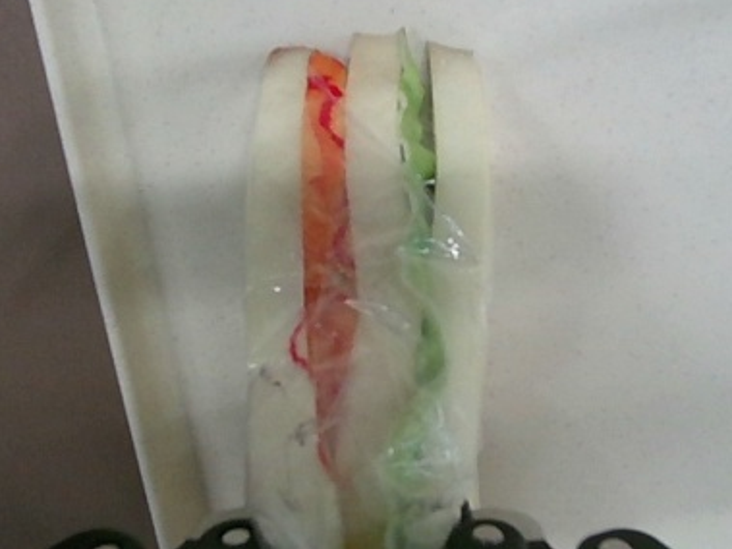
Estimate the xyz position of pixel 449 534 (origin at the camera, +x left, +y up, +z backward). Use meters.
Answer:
(-0.013, -0.041, -0.120)

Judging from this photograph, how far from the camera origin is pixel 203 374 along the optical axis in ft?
0.694

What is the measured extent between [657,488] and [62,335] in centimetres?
17.0

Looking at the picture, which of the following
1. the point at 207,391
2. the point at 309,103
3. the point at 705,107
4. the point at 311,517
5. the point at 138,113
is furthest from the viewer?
the point at 207,391

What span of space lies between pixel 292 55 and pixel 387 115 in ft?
0.108

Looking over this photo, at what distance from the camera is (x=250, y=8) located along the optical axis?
181 millimetres

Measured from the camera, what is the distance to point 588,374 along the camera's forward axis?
0.195 m

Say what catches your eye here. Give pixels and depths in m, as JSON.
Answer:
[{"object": "sandwich", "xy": [364, 323], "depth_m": 0.128}]

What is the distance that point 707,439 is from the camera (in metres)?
0.195

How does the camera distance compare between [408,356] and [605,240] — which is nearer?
[408,356]

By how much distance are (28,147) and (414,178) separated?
0.390 ft

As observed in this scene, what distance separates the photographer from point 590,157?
0.178 m

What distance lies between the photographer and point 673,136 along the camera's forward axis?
0.174 m

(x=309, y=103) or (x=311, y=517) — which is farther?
(x=309, y=103)

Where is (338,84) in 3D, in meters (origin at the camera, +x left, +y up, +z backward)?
(0.005, 0.038, -0.150)

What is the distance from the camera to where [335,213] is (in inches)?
5.37

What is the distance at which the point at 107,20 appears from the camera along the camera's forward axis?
0.187 metres

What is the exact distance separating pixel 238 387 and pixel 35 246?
67 millimetres
